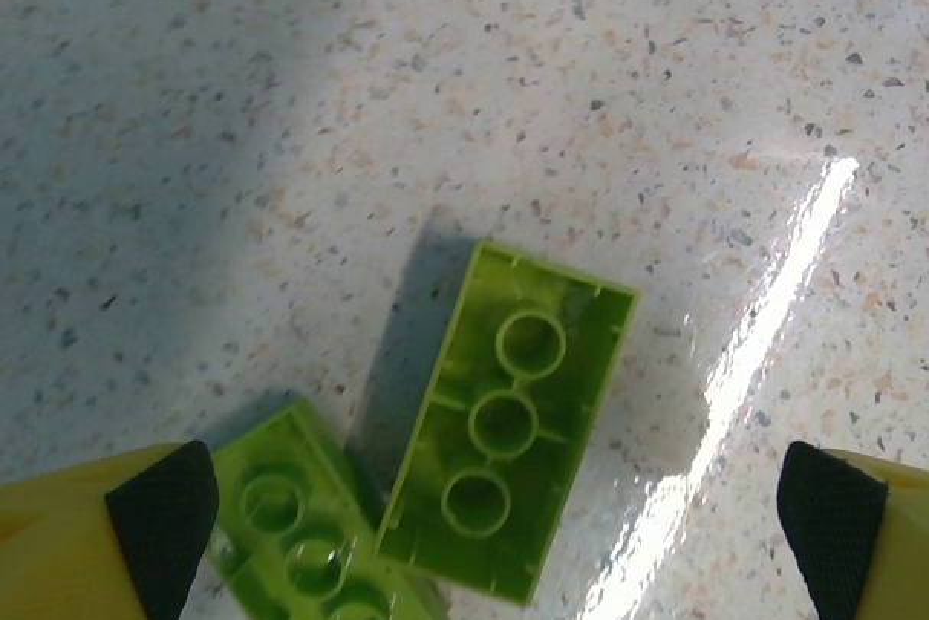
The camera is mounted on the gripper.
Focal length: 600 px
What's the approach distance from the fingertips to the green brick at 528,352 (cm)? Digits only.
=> 2.9
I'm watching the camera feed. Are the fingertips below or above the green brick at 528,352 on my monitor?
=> below
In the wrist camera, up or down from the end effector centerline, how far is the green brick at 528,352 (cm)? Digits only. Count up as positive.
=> +0.3
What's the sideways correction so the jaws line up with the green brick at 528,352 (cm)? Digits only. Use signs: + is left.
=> -0.6
